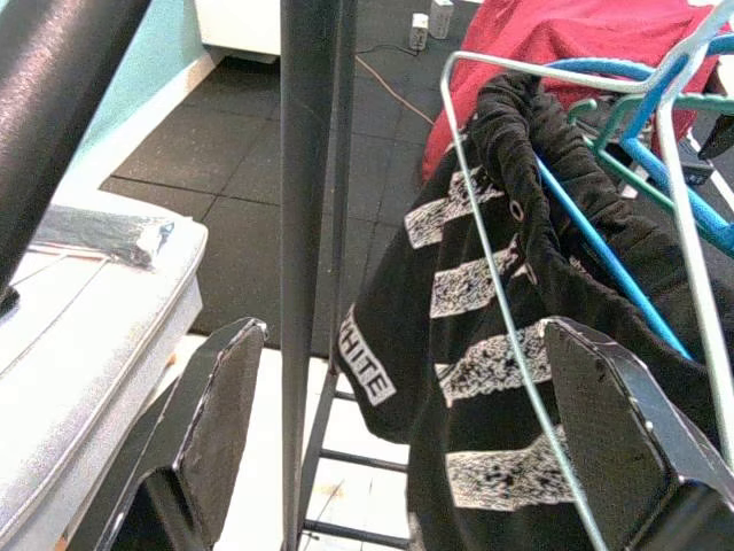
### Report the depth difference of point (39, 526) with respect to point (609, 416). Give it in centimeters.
It's 45.1 cm farther away.

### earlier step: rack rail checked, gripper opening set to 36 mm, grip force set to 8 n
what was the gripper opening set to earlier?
36 mm

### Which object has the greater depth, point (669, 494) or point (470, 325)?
That would be point (470, 325).

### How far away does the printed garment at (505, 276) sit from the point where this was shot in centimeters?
The camera is 27.9 cm from the printed garment at (505, 276).

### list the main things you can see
hangers, striped black garment, metal rack, red cloth, padded surface, dark floor tiles

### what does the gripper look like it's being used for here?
it seems to be handling clothes and hangers on a metal rack.

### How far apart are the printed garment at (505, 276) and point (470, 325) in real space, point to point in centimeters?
roughly 5.5 cm

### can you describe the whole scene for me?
a gripper is reaching over a black metal rack where a black hooded garment with white speckled stripes hangs near some white, blue and green hangers. behind it there's a dark tiled floor with a red cloth on the right. on the left there's a pale padded surface with a dark item in clear plastic on it, next to a light teal wall.

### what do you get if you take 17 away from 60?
43

